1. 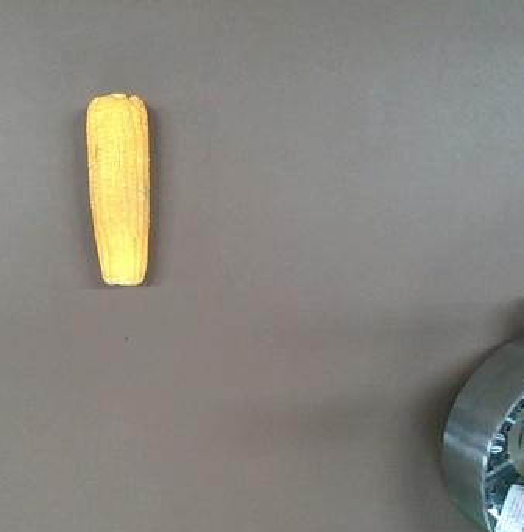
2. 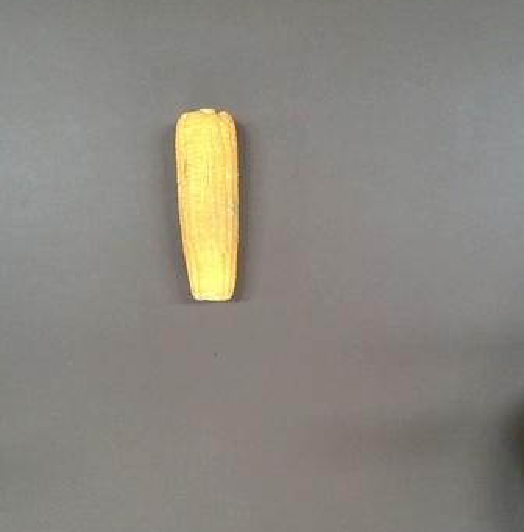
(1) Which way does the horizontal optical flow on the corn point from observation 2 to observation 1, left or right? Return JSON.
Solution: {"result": "left"}
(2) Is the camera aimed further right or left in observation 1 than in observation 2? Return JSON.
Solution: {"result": "right"}
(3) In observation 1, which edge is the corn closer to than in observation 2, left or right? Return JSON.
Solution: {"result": "left"}
